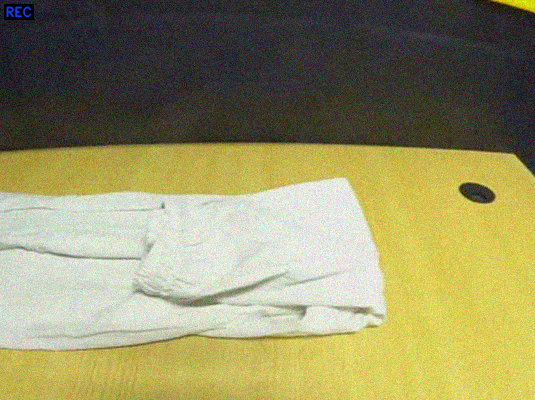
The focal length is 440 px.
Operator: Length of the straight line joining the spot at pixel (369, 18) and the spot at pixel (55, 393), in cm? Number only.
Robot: 60.7
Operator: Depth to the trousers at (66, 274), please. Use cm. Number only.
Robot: 44.5
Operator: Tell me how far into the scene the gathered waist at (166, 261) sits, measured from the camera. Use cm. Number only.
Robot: 40.6
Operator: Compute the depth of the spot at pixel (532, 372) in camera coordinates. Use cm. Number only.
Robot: 32.4
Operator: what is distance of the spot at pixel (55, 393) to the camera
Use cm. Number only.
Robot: 31.7
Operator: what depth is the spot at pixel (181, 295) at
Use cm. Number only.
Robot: 38.9
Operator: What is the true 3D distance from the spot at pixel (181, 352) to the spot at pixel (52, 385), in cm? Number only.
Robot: 13.0
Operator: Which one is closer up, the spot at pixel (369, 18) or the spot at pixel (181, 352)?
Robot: spot at pixel (181, 352)
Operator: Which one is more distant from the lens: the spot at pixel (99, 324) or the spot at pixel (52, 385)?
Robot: spot at pixel (99, 324)
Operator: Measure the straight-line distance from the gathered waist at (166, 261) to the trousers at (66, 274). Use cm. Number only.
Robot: 14.0
